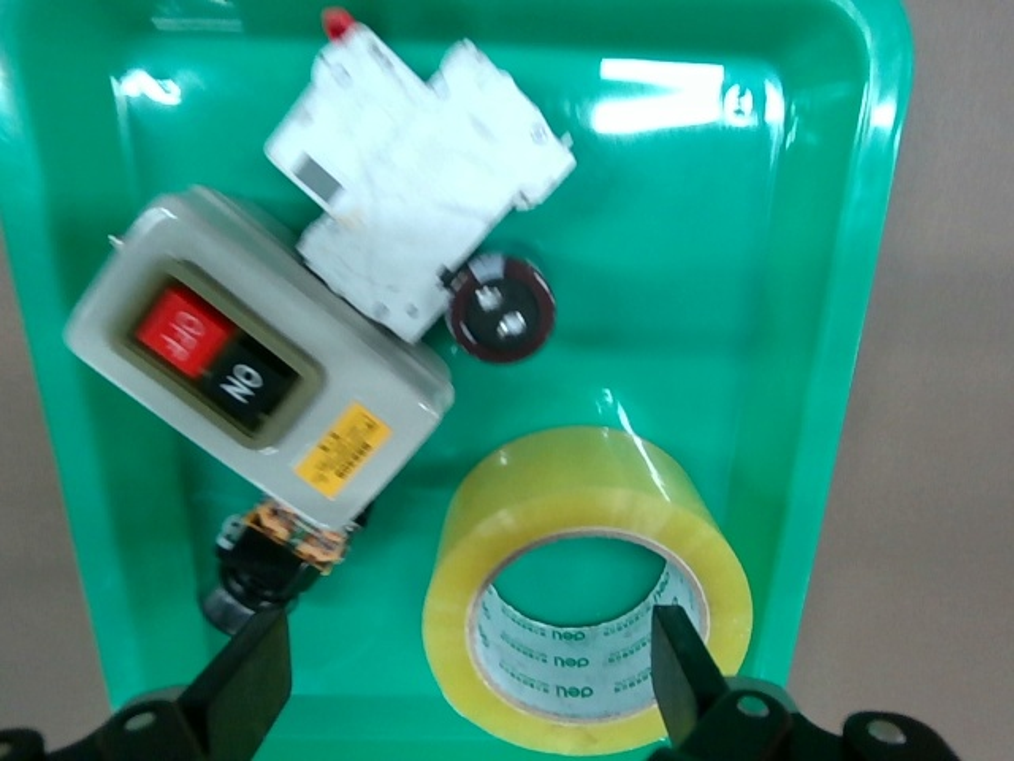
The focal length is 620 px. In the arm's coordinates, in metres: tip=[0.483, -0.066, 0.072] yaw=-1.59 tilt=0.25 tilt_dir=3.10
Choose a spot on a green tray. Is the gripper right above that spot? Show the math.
Green tray: at (709, 238)
Spot straight below the gripper: (479, 550)
Error right in the image ≈ 0.080 m
Error up in the image ≈ 0.091 m
Image right, in the arm's axes = (cos(yaw), sin(yaw)) = (cos(-1.59), sin(-1.59)) = (-0.019, -1.000)
Image up, in the arm's axes = (-sin(yaw), cos(yaw)) = (1.000, -0.019)
Move = error right · image right + error up · image up = 0.080 · (-0.019, -1.000) + 0.091 · (1.000, -0.019) = (0.089, -0.082) m
Target = tip + move = (0.483, -0.066) + (0.089, -0.082) = (0.572, -0.148) m
Length of the move = √(0.089² + (-0.082)²) = 0.121 m
Lined up (within 0.02 m)? 0.121 ≥ 0.02, so no
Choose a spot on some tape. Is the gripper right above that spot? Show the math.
Tape: at (547, 688)
Spot straight below the gripper: (479, 550)
Error right in the image ≈ 0.022 m
Error up in the image ≈ -0.072 m
Image right, in the arm's axes = (cos(yaw), sin(yaw)) = (cos(-1.59), sin(-1.59)) = (-0.019, -1.000)
Image up, in the arm's axes = (-sin(yaw), cos(yaw)) = (1.000, -0.019)
Move = error right · image right + error up · image up = 0.022 · (-0.019, -1.000) + (-0.072) · (1.000, -0.019) = (-0.072, -0.021) m
Target = tip + move = (0.483, -0.066) + (-0.072, -0.021) = (0.411, -0.087) m
Length of the move = √((-0.072)² + (-0.021)²) = 0.075 m
Lined up (within 0.02 m)? 0.075 ≥ 0.02, so no
